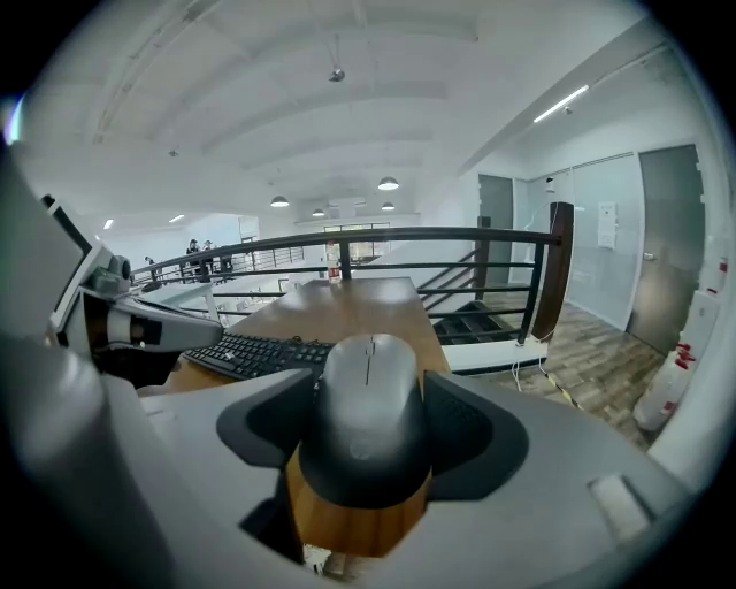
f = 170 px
### Tell me how far into the scene the grey mouse sits, measured from the camera. Give it in meters. Return JSON.
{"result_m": 0.07}

### Which one is farther, camera-wise: the spot at [308, 134] or the black keyboard? Return JSON.
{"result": "spot at [308, 134]"}

